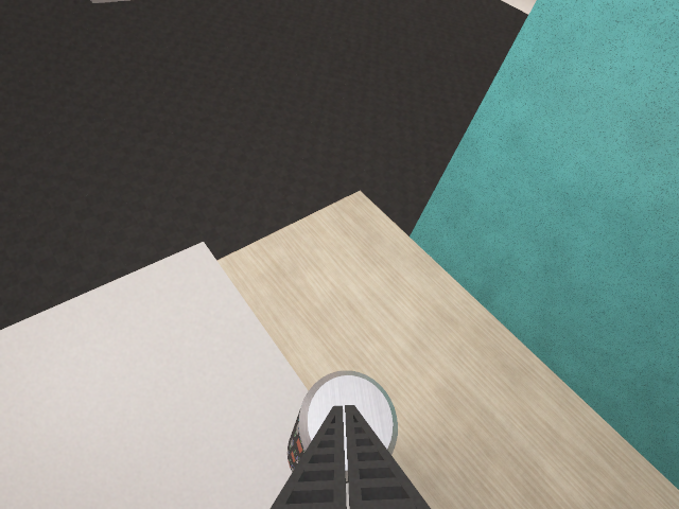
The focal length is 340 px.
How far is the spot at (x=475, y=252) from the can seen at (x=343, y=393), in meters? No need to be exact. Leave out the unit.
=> 0.61
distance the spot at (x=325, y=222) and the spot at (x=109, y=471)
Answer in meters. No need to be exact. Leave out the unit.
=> 0.31
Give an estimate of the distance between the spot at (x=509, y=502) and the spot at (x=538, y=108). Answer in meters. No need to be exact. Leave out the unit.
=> 0.50
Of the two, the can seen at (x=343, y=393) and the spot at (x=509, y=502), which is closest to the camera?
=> can seen at (x=343, y=393)
